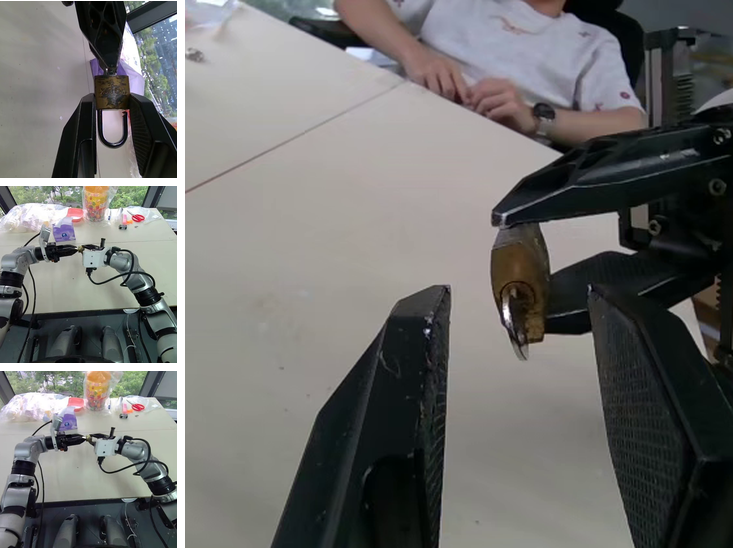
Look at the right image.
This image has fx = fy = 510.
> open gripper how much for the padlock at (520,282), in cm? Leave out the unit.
1.3
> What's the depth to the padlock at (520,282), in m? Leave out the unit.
0.114
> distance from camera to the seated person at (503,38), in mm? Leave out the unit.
974
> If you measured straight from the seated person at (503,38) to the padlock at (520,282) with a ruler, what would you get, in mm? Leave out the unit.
965
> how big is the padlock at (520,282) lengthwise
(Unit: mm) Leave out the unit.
27
